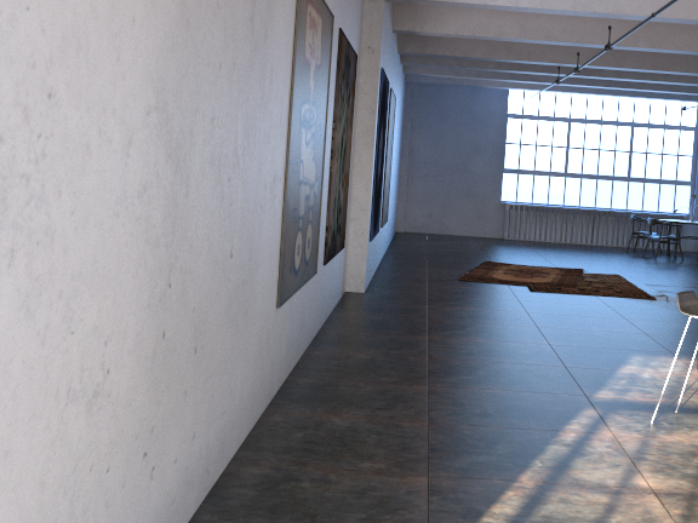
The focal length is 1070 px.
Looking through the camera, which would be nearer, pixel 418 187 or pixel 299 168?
pixel 299 168

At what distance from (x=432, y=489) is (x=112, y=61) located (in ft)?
9.37

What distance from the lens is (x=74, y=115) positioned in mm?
2667

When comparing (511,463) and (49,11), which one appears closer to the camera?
(49,11)

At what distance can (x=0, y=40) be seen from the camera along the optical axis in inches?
86.2

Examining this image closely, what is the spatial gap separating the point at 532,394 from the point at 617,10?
6.40m

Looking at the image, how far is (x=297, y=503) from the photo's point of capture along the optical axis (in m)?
4.78

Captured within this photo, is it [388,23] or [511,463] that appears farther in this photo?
[388,23]

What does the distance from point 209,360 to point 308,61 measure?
320 centimetres

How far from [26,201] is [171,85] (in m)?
1.28

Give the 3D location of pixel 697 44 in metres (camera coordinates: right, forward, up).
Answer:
(4.99, 14.90, 3.11)

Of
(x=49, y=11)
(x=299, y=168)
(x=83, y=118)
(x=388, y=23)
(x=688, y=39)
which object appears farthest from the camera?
(x=688, y=39)

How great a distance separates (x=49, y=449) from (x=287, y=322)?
4.63m

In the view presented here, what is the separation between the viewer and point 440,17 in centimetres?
1514

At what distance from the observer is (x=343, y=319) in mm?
10477

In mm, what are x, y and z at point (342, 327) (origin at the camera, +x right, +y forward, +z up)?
(-54, 9927, -603)

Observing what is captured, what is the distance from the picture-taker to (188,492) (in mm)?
4427

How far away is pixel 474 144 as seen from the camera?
25.3m

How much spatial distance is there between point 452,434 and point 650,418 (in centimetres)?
149

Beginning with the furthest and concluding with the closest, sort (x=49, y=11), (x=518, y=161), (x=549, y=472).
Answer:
(x=518, y=161) > (x=549, y=472) > (x=49, y=11)

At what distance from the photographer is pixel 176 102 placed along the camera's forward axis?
12.1 ft

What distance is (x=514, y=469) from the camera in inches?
215

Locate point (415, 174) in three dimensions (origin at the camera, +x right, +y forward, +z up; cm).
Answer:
(158, 2551, 207)
